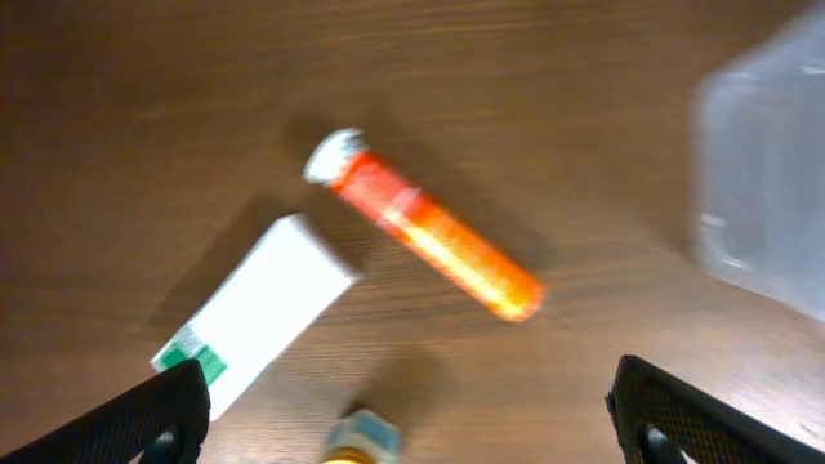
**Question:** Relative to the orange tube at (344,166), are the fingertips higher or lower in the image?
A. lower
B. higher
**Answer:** A

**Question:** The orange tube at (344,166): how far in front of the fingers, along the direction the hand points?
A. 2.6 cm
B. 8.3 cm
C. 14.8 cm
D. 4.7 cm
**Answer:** C

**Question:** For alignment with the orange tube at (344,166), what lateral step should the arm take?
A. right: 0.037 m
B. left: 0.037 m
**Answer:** B

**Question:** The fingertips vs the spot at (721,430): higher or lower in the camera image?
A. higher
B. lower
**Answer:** A

